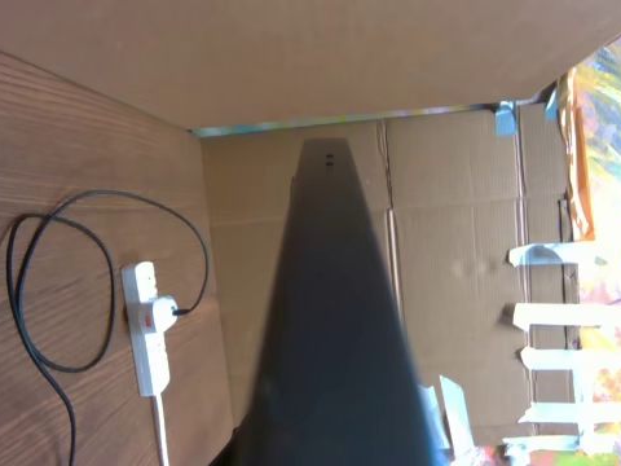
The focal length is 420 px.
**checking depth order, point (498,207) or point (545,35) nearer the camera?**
Point (545,35)

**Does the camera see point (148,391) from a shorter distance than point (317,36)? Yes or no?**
No

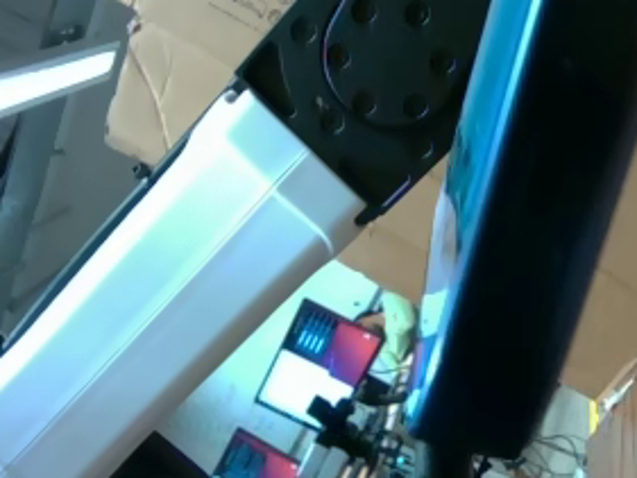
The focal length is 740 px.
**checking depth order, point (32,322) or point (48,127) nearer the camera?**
Point (32,322)

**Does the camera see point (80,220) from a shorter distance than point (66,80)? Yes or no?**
No

